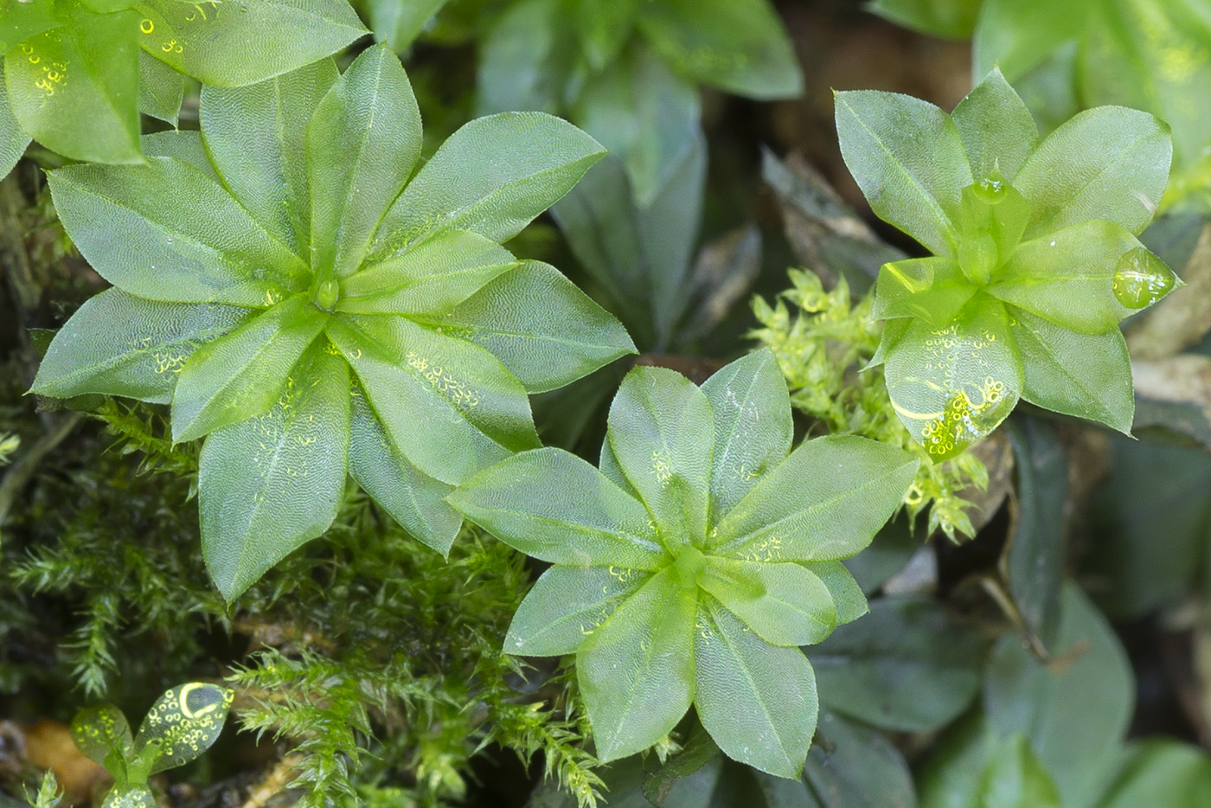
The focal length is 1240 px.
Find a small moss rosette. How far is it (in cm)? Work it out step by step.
Position in the image: (329, 303)
Edge pixels: (52, 342), (566, 278)
Span in the image = √((566 − 52)² + (342 − 278)²) = 518 px
True span ≈ 1.3 cm
Depth = focal length × true span ÷ span in the image = 1240 × 1.3 ÷ 518 = 3.1 cm
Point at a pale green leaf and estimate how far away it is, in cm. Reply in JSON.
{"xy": [172, 235], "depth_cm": 2.9}
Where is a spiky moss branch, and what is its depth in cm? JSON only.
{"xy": [856, 393], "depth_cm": 3.5}
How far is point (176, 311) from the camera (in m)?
0.030
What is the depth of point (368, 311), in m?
0.030
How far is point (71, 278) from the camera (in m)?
0.036
